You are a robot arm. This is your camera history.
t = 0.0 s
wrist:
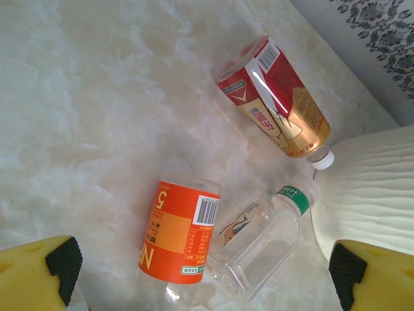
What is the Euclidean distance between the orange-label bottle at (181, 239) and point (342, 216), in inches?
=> I get 9.2 inches.
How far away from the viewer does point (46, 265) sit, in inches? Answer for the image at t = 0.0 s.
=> It's 3.0 inches away.
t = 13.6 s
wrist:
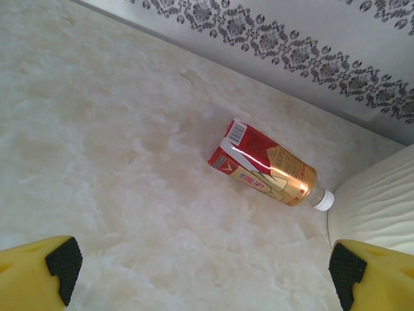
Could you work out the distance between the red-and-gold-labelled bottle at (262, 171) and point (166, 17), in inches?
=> Straight line: 12.1 inches.
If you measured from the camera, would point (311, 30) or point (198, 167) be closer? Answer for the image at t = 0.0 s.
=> Point (198, 167) is the nearer one.
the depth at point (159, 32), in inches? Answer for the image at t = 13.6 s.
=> Roughly 17.8 inches from the viewpoint.
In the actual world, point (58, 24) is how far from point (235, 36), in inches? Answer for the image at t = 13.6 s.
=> They're about 11.3 inches apart.
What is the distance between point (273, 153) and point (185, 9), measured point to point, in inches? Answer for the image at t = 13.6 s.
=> ~10.7 inches
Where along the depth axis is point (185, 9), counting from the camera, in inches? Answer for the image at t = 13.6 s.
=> Roughly 16.1 inches.
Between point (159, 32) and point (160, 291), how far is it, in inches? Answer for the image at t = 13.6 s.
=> Best guess: 16.2 inches.
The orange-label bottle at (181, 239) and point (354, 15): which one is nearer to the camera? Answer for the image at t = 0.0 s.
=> That would be the orange-label bottle at (181, 239).
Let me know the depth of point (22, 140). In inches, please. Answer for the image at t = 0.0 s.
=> 8.0 inches from the camera.
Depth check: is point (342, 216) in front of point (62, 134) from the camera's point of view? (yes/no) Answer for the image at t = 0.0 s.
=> No
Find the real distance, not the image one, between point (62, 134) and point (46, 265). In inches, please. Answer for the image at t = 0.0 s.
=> 6.7 inches
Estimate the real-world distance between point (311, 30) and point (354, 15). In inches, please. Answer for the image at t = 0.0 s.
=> Best guess: 2.5 inches.
